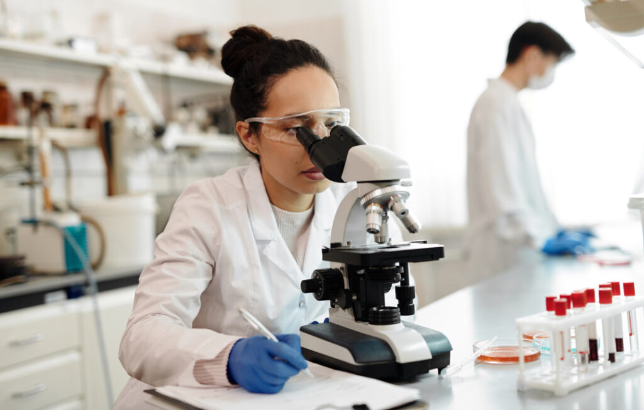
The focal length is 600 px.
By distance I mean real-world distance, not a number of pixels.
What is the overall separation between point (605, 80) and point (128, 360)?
123 inches

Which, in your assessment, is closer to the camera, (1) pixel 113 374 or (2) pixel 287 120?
(2) pixel 287 120

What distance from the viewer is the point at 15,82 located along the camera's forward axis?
2.81 meters

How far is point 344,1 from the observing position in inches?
158

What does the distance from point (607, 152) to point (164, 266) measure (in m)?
2.95

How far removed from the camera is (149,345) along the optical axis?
1076 millimetres

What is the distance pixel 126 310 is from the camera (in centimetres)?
253

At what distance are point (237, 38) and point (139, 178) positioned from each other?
204 centimetres

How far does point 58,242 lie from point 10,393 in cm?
62

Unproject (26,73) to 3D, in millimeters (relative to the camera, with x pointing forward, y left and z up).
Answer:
(2869, 1416, 632)

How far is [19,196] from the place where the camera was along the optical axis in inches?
111

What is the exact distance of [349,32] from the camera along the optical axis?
158 inches

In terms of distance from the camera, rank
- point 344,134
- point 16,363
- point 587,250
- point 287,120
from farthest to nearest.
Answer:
point 587,250
point 16,363
point 287,120
point 344,134

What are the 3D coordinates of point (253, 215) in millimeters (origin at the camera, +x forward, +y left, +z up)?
(1380, 159, -24)

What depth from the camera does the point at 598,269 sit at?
2.14 metres

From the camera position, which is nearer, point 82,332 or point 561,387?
point 561,387

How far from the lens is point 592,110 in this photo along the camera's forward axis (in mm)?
3398

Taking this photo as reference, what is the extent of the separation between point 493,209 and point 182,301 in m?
1.71

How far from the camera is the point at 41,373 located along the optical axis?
2.15 m

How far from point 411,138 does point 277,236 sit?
2.64 meters

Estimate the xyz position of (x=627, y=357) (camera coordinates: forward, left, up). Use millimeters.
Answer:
(979, -500, -249)

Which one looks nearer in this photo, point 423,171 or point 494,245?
point 494,245

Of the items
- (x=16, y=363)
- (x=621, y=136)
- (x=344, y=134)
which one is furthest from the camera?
(x=621, y=136)
